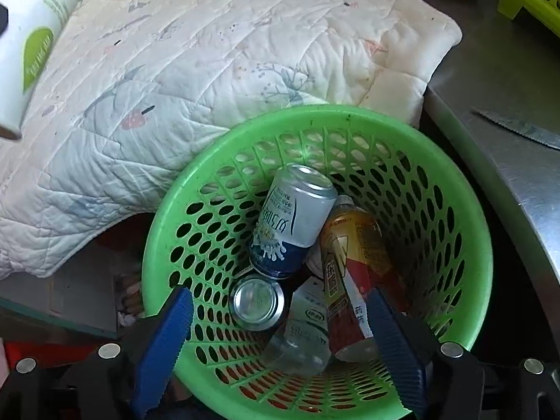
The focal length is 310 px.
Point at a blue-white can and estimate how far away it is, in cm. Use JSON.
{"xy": [291, 220], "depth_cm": 29.1}
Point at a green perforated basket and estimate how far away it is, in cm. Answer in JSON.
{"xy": [198, 220], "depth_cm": 29.2}
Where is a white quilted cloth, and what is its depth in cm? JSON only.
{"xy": [204, 45], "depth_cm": 29.9}
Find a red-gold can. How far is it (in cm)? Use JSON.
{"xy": [352, 265], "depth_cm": 26.5}
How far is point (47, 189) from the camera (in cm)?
27.0
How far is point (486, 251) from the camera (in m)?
0.184
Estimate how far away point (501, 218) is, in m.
0.190
